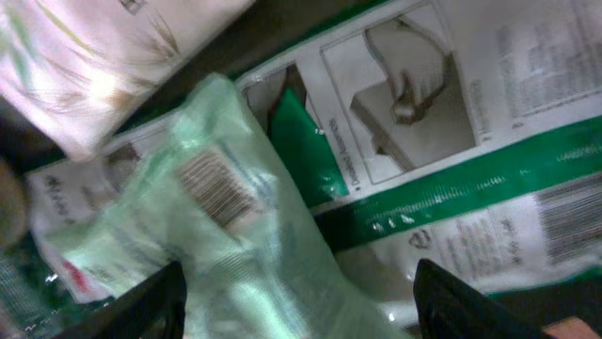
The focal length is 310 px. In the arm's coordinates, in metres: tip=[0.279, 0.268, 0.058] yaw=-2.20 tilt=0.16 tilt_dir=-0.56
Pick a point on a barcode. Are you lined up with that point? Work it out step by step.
Barcode: pixel (569, 202)
Going straight down, the gripper lands at: (299, 262)
Gap right in the image ≈ 0.099 m
Gap up in the image ≈ 0.017 m
Image right, in the arm's axes = (cos(yaw), sin(yaw)) = (cos(-2.20), sin(-2.20)) = (-0.589, -0.808)
Image up, in the arm's axes = (-sin(yaw), cos(yaw)) = (0.808, -0.589)
Move = gap right × image right + gap up × image up = 0.099 × (-0.589, -0.808) + 0.017 × (0.808, -0.589) = (-0.045, -0.090) m
New position = tip + move = (0.279, 0.268) + (-0.045, -0.090) = (0.234, 0.178) m
Distance to move = √((-0.045)² + (-0.090)²) = 0.101 m
Lined up (within 0.02 m)? 0.101 ≥ 0.02, so no
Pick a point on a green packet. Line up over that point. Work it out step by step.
Green packet: pixel (210, 212)
Going straight down, the gripper lands at: (299, 262)
Gap right in the image ≈ -0.029 m
Gap up in the image ≈ 0.018 m
Image right, in the arm's axes = (cos(yaw), sin(yaw)) = (cos(-2.20), sin(-2.20)) = (-0.589, -0.808)
Image up, in the arm's axes = (-sin(yaw), cos(yaw)) = (0.808, -0.589)
Move = gap right × image right + gap up × image up = -0.029 × (-0.589, -0.808) + 0.018 × (0.808, -0.589) = (0.032, 0.013) m
New position = tip + move = (0.279, 0.268) + (0.032, 0.013) = (0.311, 0.281) m
Distance to move = √(0.032² + 0.013²) = 0.035 m
Lined up before moving (within 0.02 m)? 0.035 ≥ 0.02, so no
